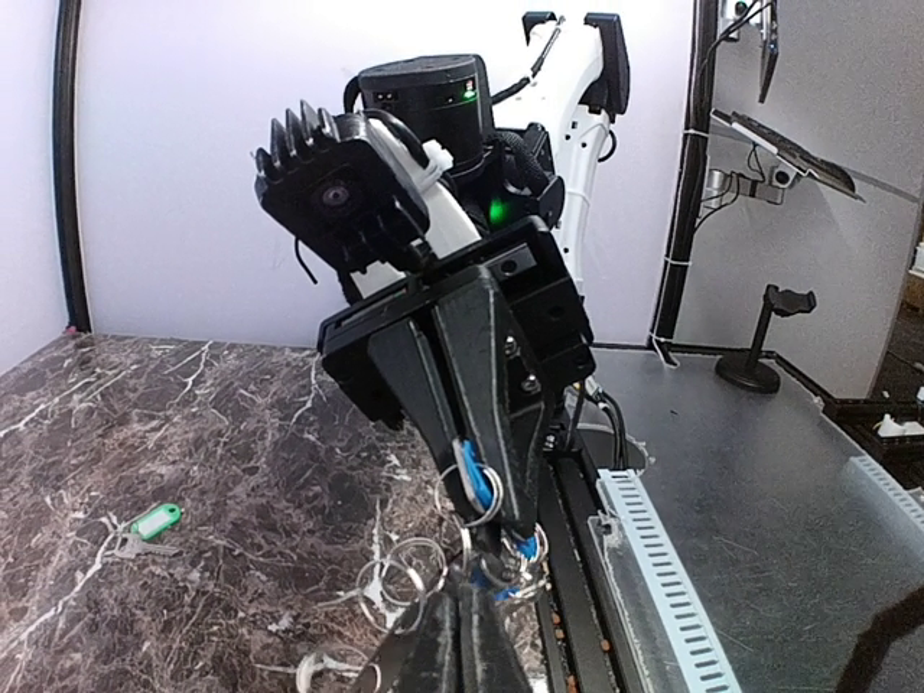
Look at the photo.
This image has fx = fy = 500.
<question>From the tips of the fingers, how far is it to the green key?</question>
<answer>0.354 meters</answer>
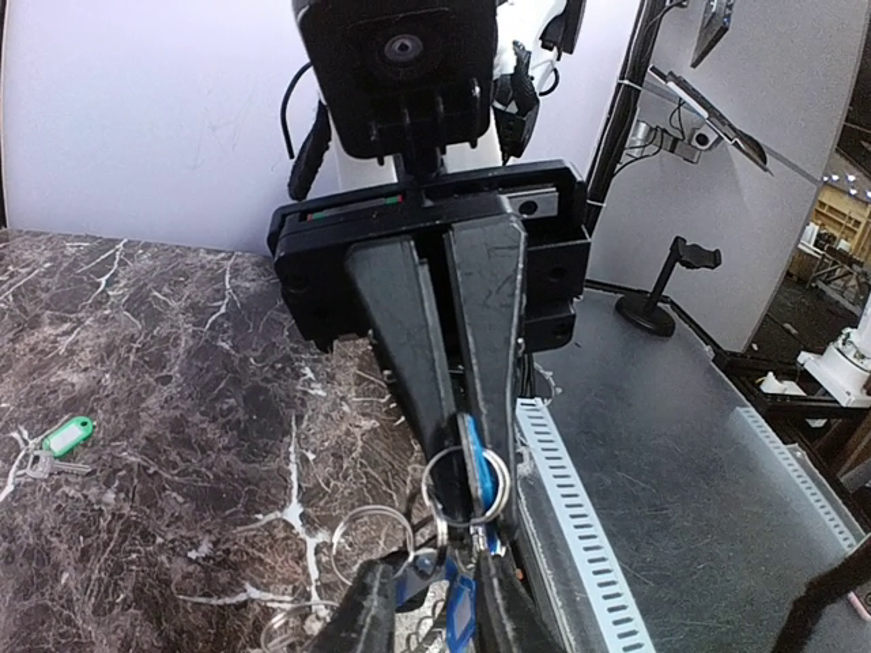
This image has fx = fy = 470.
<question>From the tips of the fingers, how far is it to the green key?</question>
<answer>0.334 meters</answer>
